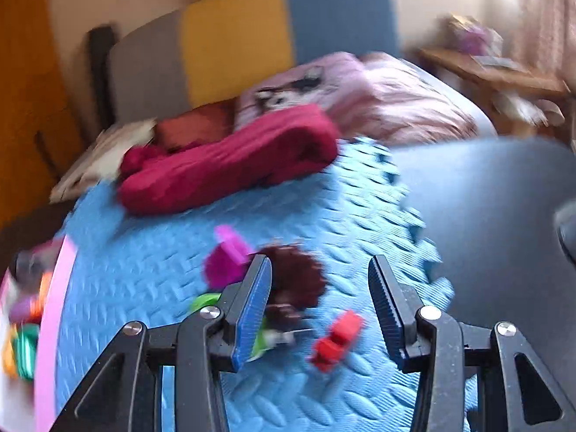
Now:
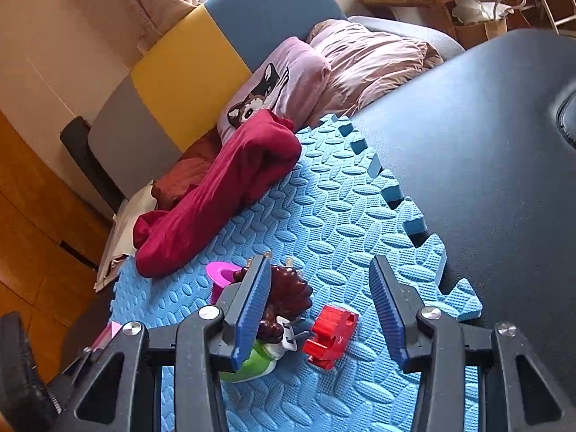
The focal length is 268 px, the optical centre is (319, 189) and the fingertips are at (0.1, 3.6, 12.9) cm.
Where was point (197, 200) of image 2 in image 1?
[216, 156]
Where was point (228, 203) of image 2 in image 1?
[251, 173]
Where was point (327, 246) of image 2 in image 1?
[343, 255]
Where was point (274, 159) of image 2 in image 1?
[314, 154]
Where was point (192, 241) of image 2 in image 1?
[194, 194]
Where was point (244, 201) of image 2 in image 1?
[266, 179]
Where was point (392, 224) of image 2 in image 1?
[411, 257]
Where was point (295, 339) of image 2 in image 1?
[294, 333]
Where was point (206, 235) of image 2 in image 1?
[210, 195]
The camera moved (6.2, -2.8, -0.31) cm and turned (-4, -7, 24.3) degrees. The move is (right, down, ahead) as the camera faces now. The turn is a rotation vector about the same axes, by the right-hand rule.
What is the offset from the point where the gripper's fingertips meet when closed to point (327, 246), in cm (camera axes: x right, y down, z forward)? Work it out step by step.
In image 1: (343, 255)
Lens distortion: small
Without the rotation = (343, 255) rotated by (4, 7, -24.3) degrees = (397, 215)
Shift in x = 397 − 327 = 70 px
Pixels from centre = 397 − 319 = 78 px
Depth = (focal length × move right − pixels from centre × move ahead) ÷ shift = (268 × 6.2 − 78 × (-0.31)) ÷ 70 = (1661.6 − (-24.18)) ÷ 70 = 1685.78 ÷ 70 = 24.1 cm
Right of the camera = (x − centre x) × depth ÷ focal length = (327 − 319) × 24.1 ÷ 268 = 0.7 cm
Down from the camera = (y − centre y) × depth ÷ focal length = (246 − 189) × 24.1 ÷ 268 = 5.1 cm
Offset = (right, down, depth) − fingertips = (0.7, 5.1, 24.1) − (0.1, 3.6, 12.9) = (0.6, 1.5, 11.2) cm
Between the fingers? no
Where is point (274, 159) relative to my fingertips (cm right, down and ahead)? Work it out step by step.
In image 1: (314, 154)
Lens distortion: small
Without the rotation = (314, 154) rotated by (4, 7, -24.3) degrees = (328, 134)
Shift in x = 328 − 274 = 54 px
Pixels from centre = 328 − 319 = 9 px
Depth = (focal length × move right − pixels from centre × move ahead) ÷ shift = (268 × 6.2 − 9 × (-0.31)) ÷ 54 = (1661.6 − (-2.79)) ÷ 54 = 1664.39 ÷ 54 = 30.8 cm
Right of the camera = (x − centre x) × depth ÷ focal length = (274 − 319) × 30.8 ÷ 268 = -5.2 cm
Down from the camera = (y − centre y) × depth ÷ focal length = (159 − 189) × 30.8 ÷ 268 = -3.4 cm
Offset = (right, down, depth) − fingertips = (-5.2, -3.4, 30.8) − (0.1, 3.6, 12.9) = (-5.3, -7.0, 17.9) cm
Between the fingers? no
